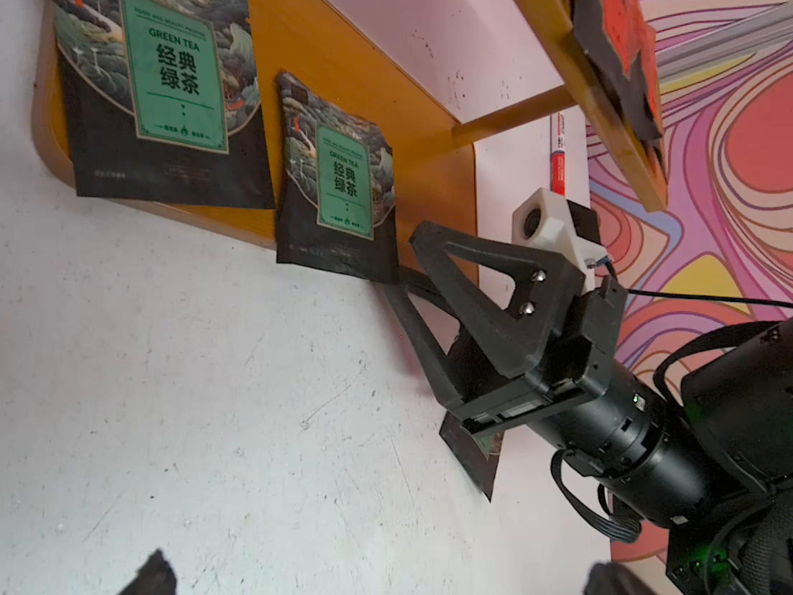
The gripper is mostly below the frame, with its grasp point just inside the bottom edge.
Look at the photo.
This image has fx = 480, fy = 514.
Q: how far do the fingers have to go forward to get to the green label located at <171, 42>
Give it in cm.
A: Around 14.4cm to go.
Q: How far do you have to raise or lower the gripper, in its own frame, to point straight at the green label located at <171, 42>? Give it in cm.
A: Shift 9.3cm up.
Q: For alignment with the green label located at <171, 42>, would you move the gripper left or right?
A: I'm going with left.
